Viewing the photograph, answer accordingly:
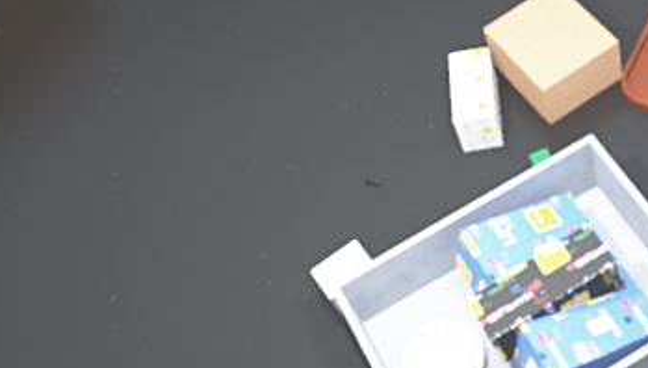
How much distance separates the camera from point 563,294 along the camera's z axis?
115.2cm

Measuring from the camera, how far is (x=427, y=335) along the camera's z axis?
1314 millimetres

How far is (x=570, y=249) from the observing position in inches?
46.47

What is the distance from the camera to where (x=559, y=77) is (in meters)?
1.385

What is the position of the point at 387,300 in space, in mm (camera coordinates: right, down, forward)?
(88, 160, 1353)

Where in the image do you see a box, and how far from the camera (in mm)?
(554, 52), 1412 mm

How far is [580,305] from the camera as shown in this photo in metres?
1.180

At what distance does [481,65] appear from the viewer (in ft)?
4.767

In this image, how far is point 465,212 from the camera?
127.6 cm

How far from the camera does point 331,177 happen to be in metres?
1.530

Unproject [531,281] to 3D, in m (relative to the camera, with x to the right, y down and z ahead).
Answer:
(0.256, 0.121, 1.181)
